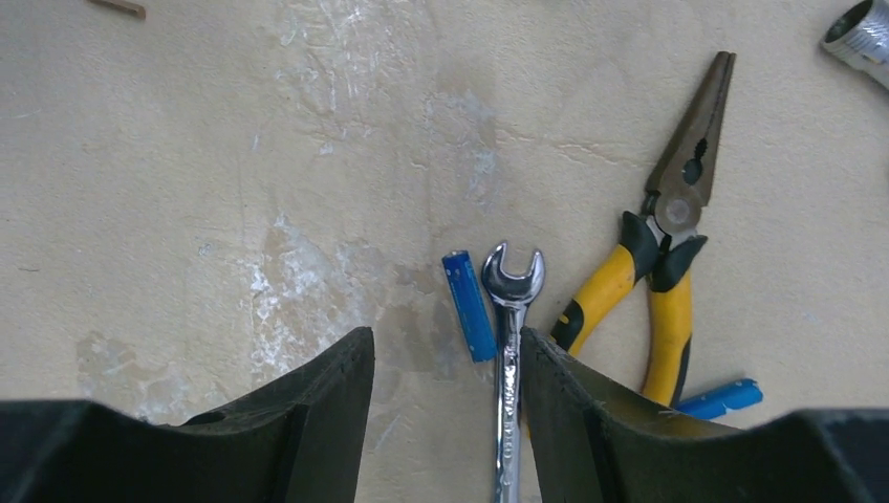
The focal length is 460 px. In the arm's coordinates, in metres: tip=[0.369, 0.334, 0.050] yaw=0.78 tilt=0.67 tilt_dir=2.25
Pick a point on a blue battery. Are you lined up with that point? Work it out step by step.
Blue battery: at (455, 261)
Where the gripper would land, going straight down: (441, 312)
Offset right in the image ≈ 0.004 m
Offset up in the image ≈ 0.021 m
Image right, in the arm's axes = (cos(yaw), sin(yaw)) = (cos(0.78), sin(0.78)) = (0.711, 0.703)
Image up, in the arm's axes = (-sin(yaw), cos(yaw)) = (-0.703, 0.711)
Move = offset right × image right + offset up × image up = 0.004 × (0.711, 0.703) + 0.021 × (-0.703, 0.711) = (-0.012, 0.018) m
New position = tip + move = (0.369, 0.334) + (-0.012, 0.018) = (0.357, 0.352) m
Length of the move = √((-0.012)² + 0.018²) = 0.022 m
Lined up (within 0.02 m)? 0.022 ≥ 0.02, so no
